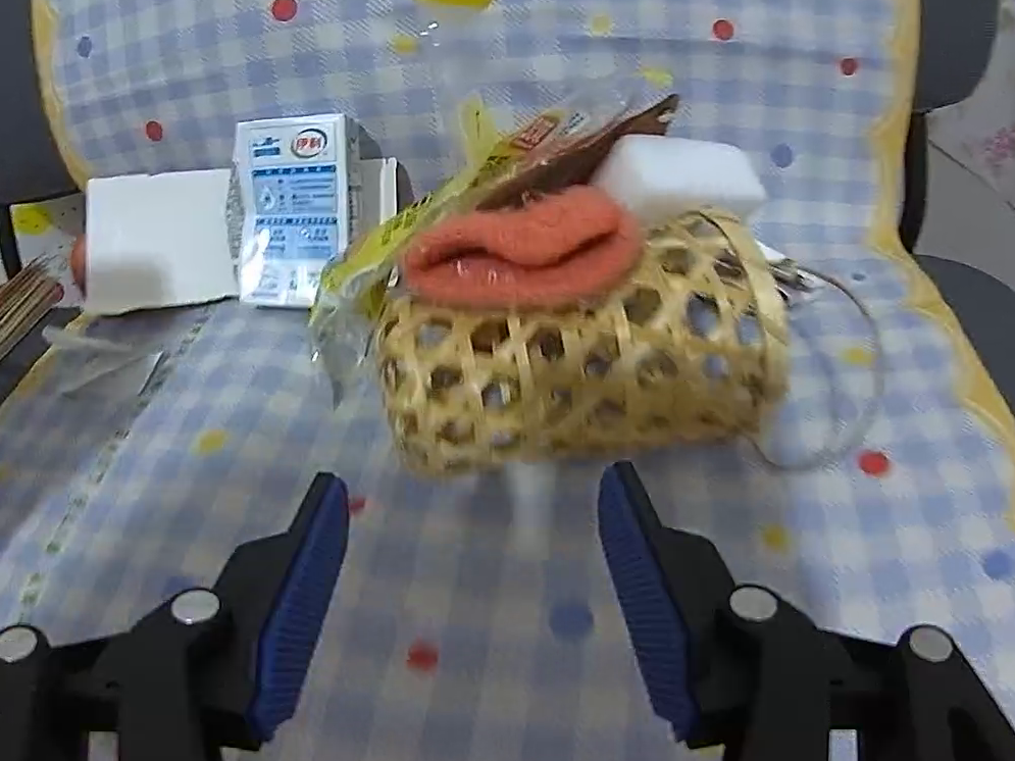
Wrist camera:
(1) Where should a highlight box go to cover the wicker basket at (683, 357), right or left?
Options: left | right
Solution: right
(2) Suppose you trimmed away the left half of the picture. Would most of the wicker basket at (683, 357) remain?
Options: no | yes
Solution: yes
